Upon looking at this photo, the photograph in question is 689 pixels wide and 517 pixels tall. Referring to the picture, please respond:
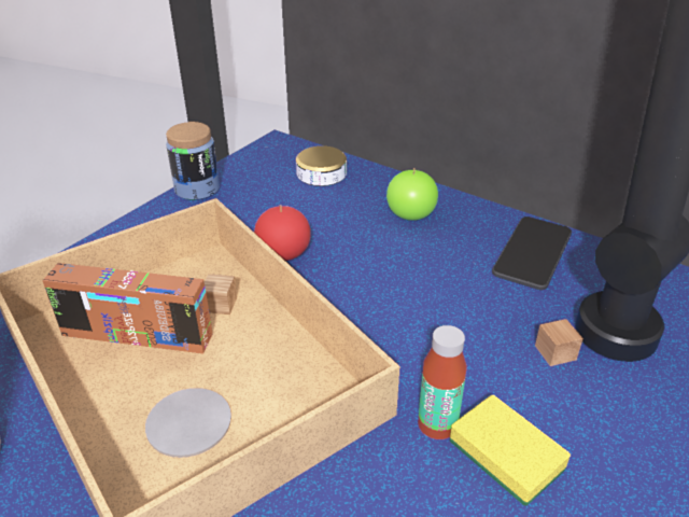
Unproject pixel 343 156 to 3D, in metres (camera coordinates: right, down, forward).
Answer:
(-0.001, -0.171, 1.110)

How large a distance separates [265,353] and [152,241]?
0.24 metres

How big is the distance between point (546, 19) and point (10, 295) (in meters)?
0.80

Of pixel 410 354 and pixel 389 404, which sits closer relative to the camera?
pixel 389 404

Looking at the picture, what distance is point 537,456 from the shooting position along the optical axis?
64.1cm

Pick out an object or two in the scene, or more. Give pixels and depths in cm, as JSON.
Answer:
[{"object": "cube", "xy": [558, 341], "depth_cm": 75.5}, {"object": "jar", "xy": [192, 161], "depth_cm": 101.7}, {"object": "sponge", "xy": [509, 449], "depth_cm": 64.7}]

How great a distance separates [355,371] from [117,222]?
0.48m

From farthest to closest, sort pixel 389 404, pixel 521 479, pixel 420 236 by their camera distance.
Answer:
pixel 420 236
pixel 389 404
pixel 521 479

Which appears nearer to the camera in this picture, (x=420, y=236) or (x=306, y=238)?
(x=306, y=238)

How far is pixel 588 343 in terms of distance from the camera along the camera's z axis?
78.9cm

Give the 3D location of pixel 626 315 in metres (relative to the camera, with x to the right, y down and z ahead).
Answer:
(0.326, 0.065, 0.759)

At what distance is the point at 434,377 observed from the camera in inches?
25.18

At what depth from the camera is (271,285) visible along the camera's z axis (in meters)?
0.86

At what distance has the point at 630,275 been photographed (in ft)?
2.35

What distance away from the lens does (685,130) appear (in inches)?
24.59

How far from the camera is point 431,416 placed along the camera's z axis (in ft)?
2.21

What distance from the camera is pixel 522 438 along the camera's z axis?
657 millimetres

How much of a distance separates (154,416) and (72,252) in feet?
0.84
